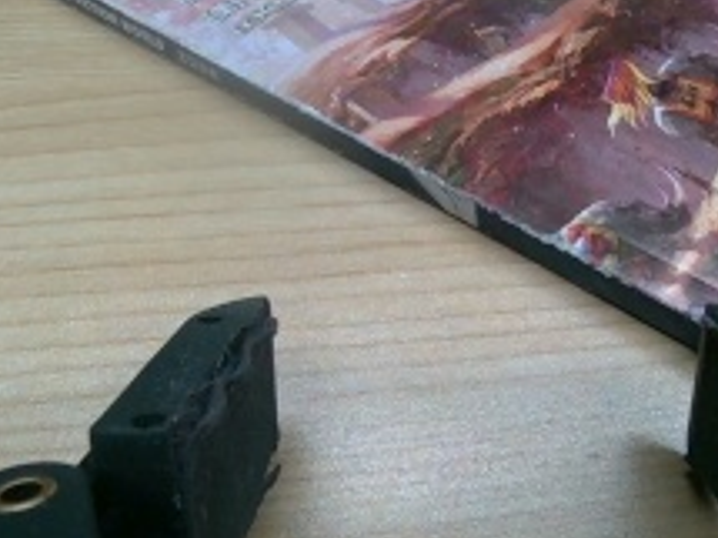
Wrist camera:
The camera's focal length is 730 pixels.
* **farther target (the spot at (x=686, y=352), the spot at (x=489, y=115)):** The spot at (x=489, y=115)
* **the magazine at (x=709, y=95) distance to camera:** 0.146 meters
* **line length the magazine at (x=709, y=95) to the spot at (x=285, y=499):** 0.115 meters
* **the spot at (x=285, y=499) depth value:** 0.103 meters
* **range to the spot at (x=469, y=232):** 0.133 meters
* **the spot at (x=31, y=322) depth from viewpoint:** 0.124 meters
